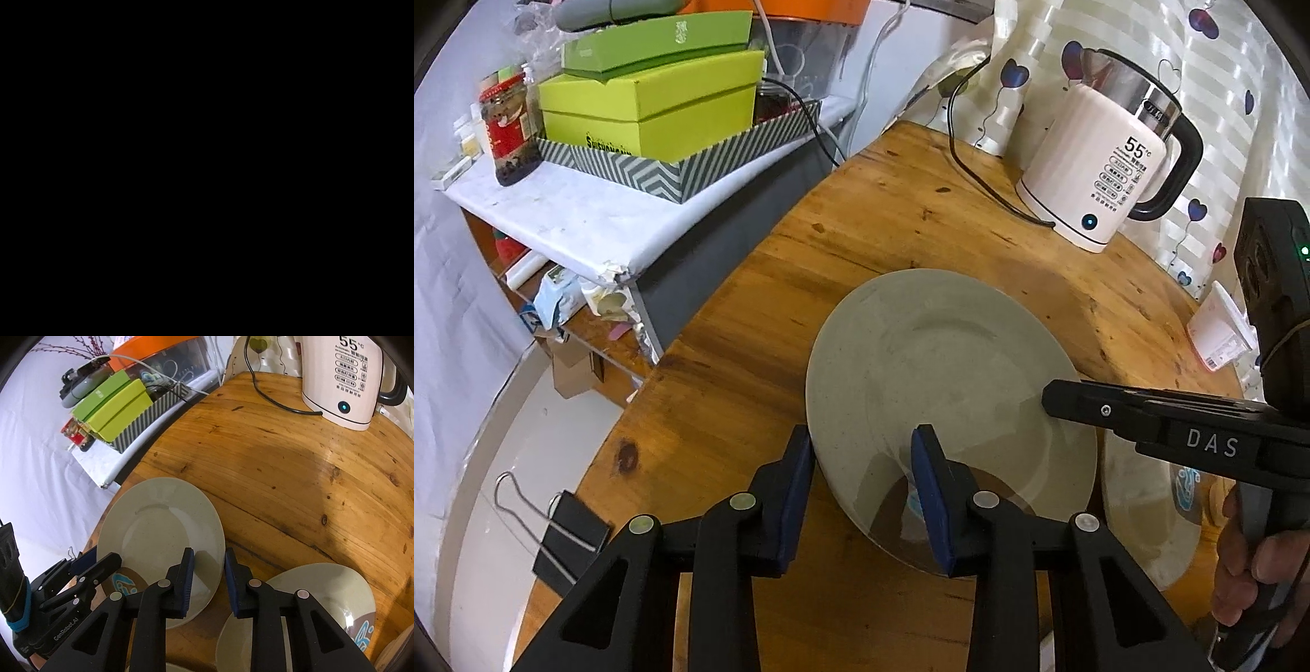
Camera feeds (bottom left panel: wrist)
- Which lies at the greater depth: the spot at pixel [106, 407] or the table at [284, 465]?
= spot at pixel [106, 407]
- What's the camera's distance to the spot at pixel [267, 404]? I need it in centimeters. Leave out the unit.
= 21.2
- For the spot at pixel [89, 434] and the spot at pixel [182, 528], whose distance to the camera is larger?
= spot at pixel [89, 434]
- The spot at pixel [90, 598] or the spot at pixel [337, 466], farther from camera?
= spot at pixel [337, 466]
